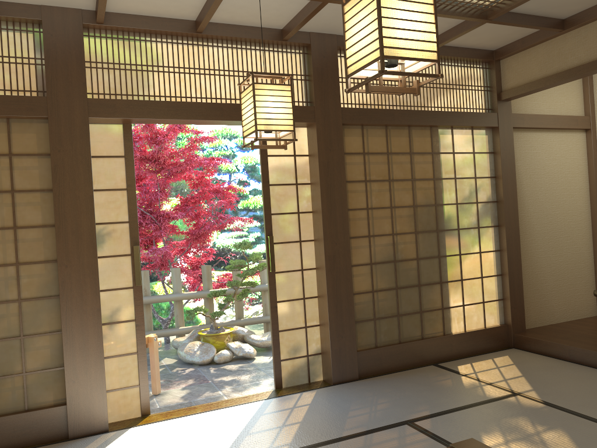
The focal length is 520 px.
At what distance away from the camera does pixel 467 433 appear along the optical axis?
10.6ft

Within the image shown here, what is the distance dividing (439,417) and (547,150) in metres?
3.41

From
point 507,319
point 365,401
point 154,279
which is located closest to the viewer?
point 365,401

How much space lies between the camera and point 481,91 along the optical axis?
17.2 ft

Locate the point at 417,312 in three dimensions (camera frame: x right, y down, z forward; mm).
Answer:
(1118, 828, 4847)

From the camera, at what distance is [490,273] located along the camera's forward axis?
5.23 metres

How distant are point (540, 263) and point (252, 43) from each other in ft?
12.2

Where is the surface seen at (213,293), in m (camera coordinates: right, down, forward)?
(-1.03, 0.83, 6.21)

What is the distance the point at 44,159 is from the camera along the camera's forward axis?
11.9ft

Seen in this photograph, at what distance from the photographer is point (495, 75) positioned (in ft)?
17.1

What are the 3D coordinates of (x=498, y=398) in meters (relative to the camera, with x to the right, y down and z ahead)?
(1.47, 1.28, 3.80)

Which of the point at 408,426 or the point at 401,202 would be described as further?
the point at 401,202

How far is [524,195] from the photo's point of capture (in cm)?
542

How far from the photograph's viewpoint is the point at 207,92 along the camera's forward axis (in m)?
4.10

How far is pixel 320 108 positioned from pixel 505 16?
5.45 feet

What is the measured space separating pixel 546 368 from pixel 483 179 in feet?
6.17

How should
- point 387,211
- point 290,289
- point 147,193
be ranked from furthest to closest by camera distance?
point 147,193 → point 387,211 → point 290,289

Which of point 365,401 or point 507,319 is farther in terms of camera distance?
point 507,319

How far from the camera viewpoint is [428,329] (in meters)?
4.90

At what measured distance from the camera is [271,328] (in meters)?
4.37

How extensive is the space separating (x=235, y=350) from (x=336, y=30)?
3.51m

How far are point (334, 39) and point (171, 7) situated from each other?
4.70ft
